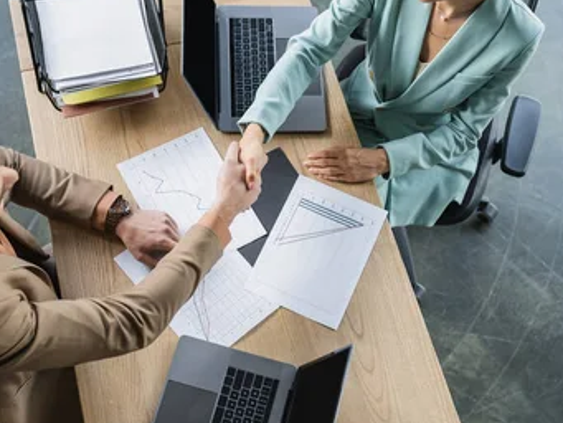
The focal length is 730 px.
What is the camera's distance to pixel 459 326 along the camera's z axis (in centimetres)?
258

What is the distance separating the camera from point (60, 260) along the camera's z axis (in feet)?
5.36

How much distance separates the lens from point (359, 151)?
1.75 m

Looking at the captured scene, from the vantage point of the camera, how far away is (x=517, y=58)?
1728mm

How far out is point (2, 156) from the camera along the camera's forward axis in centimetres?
166

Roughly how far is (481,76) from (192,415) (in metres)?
1.01

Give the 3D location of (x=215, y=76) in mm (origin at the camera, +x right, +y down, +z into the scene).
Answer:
(-165, -337, 1826)

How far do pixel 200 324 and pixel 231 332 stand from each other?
69 millimetres

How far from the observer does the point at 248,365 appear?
5.00 ft

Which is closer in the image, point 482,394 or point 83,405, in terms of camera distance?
point 83,405

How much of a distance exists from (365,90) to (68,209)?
35.5 inches

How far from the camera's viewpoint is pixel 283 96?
172 centimetres

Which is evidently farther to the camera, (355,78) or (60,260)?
(355,78)

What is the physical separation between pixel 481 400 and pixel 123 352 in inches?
58.3

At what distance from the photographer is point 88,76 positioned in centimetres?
169

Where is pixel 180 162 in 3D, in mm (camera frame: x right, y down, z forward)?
(-239, -116, 1741)

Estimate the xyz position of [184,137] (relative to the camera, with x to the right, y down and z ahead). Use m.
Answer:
(-0.24, -0.18, 1.77)

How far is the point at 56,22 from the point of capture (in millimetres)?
1737

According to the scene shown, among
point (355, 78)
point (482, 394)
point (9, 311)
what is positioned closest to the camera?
point (9, 311)

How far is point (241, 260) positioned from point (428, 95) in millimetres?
645

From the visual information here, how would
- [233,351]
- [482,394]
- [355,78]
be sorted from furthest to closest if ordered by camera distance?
1. [482,394]
2. [355,78]
3. [233,351]

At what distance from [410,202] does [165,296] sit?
801mm

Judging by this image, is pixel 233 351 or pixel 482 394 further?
pixel 482 394
